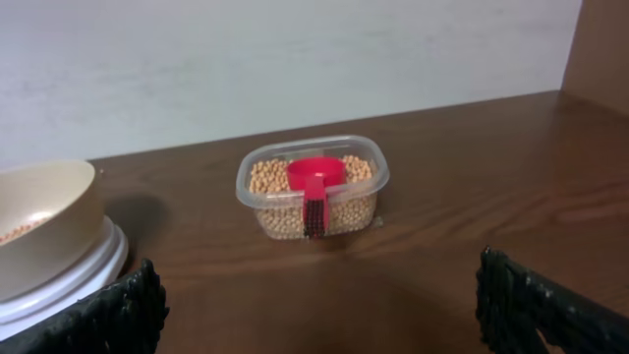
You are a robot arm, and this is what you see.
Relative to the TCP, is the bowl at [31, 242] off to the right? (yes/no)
no
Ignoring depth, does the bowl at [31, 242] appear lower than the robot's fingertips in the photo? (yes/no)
no
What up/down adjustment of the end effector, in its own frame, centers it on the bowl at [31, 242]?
8.0 centimetres down
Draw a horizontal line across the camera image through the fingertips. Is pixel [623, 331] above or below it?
below
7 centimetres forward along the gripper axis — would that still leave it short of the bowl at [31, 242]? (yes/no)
yes
